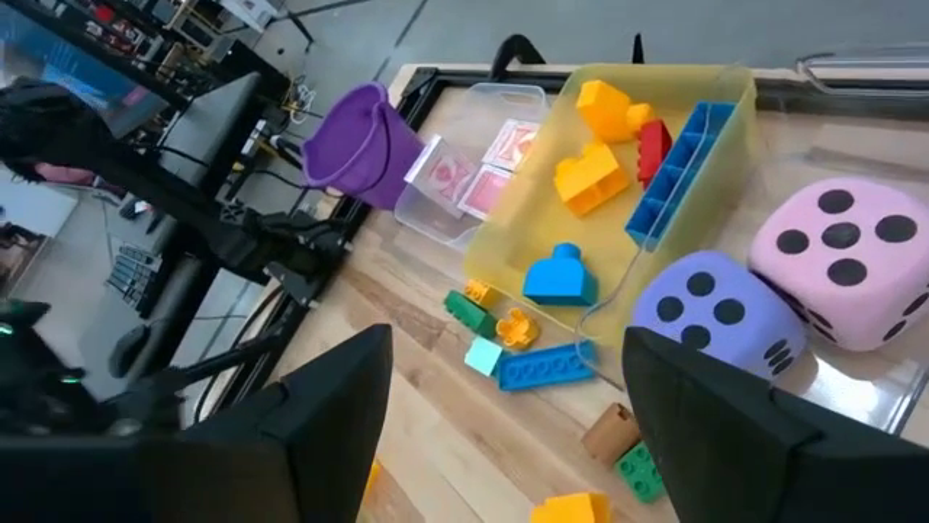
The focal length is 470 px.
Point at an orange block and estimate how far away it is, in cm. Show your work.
Location: (591, 179)
Endpoints: (561, 196), (616, 159)
Span in pixels = sqrt((616 - 561)^2 + (196 - 159)^2) = 66 px
Real span: about 6.3 cm
Distance = focal length * real span / span in pixels = 470 * 6.3 / 66 = 44.9 cm
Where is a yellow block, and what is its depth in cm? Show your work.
Location: (482, 292)
Endpoints: (466, 284), (496, 302)
Span in pixels = sqrt((496 - 466)^2 + (302 - 284)^2) = 35 px
Real span: about 3.9 cm
Distance = focal length * real span / span in pixels = 470 * 3.9 / 35 = 52.4 cm
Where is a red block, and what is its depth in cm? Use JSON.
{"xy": [653, 138], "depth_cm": 43.6}
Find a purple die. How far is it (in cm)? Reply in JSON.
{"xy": [707, 305], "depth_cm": 29.9}
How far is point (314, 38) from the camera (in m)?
4.45
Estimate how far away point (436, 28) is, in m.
2.94
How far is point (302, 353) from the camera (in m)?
0.72
